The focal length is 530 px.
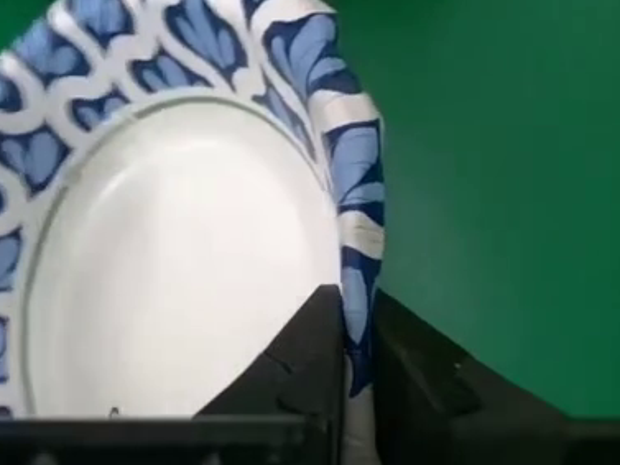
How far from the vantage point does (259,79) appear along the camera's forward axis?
0.133 metres

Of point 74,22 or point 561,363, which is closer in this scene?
point 74,22

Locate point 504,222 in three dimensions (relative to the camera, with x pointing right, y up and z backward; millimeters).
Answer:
(76, 4, -210)

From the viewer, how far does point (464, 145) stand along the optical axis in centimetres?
21.7

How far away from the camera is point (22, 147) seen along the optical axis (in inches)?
6.45

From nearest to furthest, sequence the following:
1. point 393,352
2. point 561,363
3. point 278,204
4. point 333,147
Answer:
1. point 393,352
2. point 333,147
3. point 278,204
4. point 561,363

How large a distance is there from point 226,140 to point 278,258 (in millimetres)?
38

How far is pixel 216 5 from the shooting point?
12.6cm

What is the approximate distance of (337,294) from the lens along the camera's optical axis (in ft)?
0.327

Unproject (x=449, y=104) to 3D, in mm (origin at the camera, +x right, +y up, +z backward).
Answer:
(58, 53, -220)

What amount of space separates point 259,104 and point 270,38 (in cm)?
2.3

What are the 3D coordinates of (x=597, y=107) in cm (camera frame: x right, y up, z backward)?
(11.8, 5.1, -21.7)

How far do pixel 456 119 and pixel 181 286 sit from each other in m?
0.132

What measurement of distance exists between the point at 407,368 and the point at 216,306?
87 mm

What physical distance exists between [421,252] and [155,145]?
108 mm

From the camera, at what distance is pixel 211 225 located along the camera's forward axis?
152 millimetres

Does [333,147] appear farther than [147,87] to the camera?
No

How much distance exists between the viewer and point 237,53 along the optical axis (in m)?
0.132

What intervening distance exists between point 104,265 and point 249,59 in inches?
3.20

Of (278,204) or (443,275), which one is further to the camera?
(443,275)

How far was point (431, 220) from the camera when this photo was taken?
21.2 centimetres

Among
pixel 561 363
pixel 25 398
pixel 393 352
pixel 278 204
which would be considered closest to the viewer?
pixel 393 352

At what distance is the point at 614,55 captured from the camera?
0.726 ft
